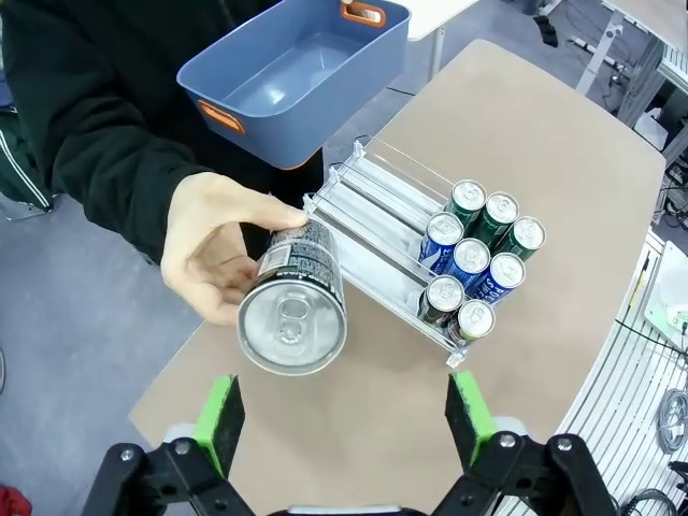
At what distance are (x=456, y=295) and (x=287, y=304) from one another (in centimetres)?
37.8

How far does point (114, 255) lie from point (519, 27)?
290.6cm

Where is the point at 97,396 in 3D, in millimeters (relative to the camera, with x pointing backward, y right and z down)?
(-1440, -1141, 624)

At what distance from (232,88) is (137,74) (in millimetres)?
140

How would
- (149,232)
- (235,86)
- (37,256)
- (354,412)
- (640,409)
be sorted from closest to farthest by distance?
1. (149,232)
2. (235,86)
3. (354,412)
4. (640,409)
5. (37,256)

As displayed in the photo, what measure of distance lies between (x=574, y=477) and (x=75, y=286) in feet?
6.980

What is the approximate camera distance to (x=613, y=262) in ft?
2.085

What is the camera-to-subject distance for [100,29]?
352mm

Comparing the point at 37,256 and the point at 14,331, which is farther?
the point at 37,256

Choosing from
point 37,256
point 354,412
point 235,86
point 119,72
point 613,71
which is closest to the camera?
point 119,72

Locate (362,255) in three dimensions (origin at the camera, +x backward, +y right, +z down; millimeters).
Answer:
(-661, 29, -8)

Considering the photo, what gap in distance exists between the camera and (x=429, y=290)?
512 millimetres

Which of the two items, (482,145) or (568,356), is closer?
(568,356)

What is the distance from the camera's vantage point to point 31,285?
1.652 m

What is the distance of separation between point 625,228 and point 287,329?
2.575 feet

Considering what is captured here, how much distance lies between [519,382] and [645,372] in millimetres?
418

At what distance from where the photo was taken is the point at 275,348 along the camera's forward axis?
17.6 cm

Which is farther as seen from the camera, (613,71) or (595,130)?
(613,71)

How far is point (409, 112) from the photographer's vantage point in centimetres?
77.8

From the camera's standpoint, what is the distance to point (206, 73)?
44.7cm

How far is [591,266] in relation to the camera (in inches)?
25.02

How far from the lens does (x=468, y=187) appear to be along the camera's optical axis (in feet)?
1.788

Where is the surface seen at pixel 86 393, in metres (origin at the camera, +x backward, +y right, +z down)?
(-1.442, -1.210, 0.624)
